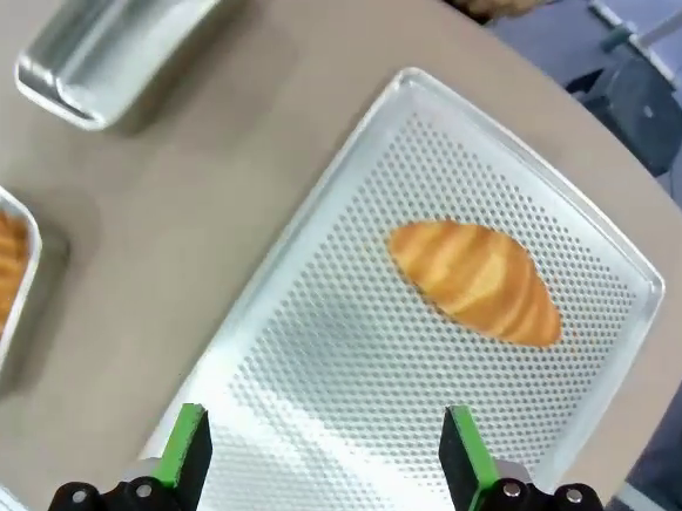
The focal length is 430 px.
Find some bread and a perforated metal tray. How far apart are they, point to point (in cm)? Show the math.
Bread: pixel (471, 268), depth: about 26.0 cm
Perforated metal tray: pixel (326, 377), depth: about 30.5 cm
Gap across the image: about 12.0 cm
Depth gap = 30.5 - 26.0 = 4.5 cm
Total distance = sqrt(gap across the image^2 + depth gap^2) = sqrt(12.0^2 + 4.5^2) = 12.8 cm
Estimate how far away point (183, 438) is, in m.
0.113
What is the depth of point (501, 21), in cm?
117.9
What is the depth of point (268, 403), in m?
0.304
